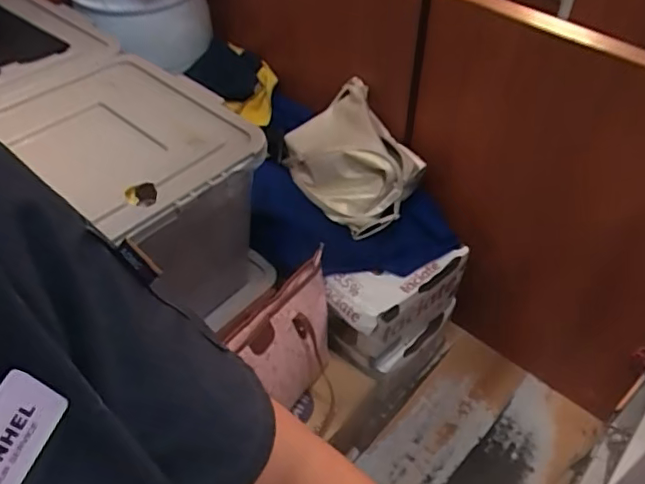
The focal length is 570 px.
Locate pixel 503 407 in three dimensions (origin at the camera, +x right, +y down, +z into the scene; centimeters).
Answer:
(45.1, 41.2, 139.0)

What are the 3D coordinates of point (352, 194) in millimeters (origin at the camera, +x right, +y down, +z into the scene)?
(64, -101, 1201)

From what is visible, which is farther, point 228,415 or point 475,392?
point 475,392

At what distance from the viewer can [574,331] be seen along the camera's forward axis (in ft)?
4.65

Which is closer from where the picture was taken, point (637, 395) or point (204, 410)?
point (204, 410)

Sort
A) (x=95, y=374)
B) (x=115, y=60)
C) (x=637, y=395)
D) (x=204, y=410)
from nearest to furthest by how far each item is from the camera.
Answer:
(x=95, y=374), (x=204, y=410), (x=115, y=60), (x=637, y=395)

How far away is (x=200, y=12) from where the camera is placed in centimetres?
134.8

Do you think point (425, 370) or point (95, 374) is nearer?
point (95, 374)

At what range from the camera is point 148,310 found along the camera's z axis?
0.849 feet

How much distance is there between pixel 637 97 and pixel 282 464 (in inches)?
39.02

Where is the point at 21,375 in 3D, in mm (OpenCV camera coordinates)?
(-101, 45, 196)

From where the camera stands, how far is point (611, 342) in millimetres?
1356

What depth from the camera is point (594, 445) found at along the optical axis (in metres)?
1.30

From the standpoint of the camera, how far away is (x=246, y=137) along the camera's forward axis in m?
0.96

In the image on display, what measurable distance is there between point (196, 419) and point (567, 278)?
4.289 ft

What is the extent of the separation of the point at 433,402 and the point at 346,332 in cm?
39.2

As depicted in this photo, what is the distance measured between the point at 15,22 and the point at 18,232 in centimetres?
122.6

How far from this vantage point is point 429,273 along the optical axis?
1184 mm

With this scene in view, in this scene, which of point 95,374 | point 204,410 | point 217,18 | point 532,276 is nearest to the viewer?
point 95,374

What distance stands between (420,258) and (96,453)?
107.0cm

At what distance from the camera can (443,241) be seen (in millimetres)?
1267

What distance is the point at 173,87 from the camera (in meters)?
1.07

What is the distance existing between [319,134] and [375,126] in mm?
126
